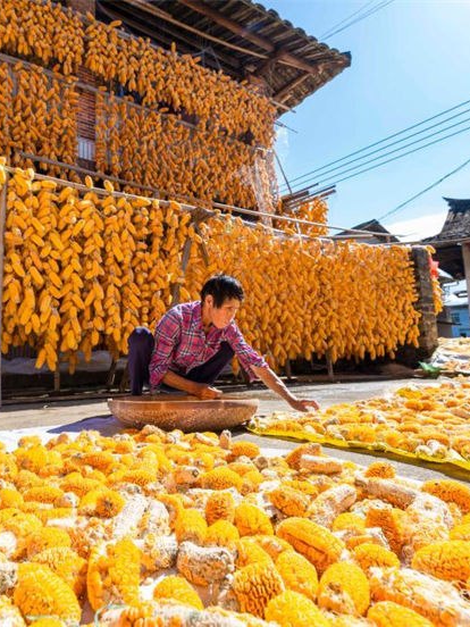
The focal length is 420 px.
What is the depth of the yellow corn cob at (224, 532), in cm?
102.9
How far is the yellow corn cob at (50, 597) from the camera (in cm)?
78.2
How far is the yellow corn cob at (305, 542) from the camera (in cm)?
97.6
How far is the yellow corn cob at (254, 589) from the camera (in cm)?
81.6
